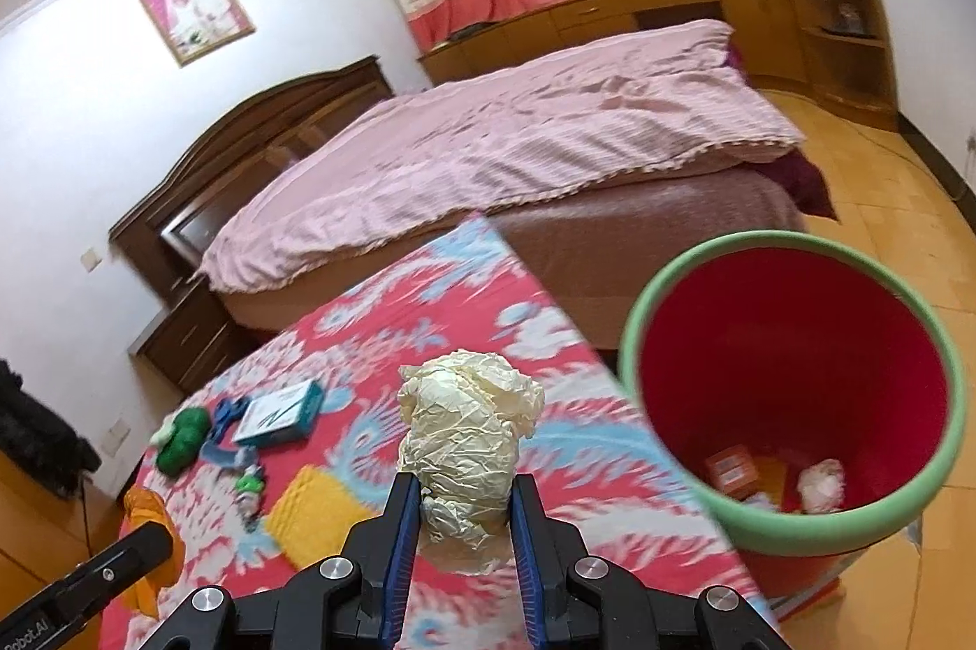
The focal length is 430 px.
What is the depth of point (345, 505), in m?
0.239
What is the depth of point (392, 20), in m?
2.456
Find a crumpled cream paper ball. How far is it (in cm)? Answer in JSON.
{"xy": [468, 435], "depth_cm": 11.4}
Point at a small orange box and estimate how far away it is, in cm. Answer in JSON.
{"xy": [733, 470], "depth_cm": 34.6}
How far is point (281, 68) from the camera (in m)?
1.919
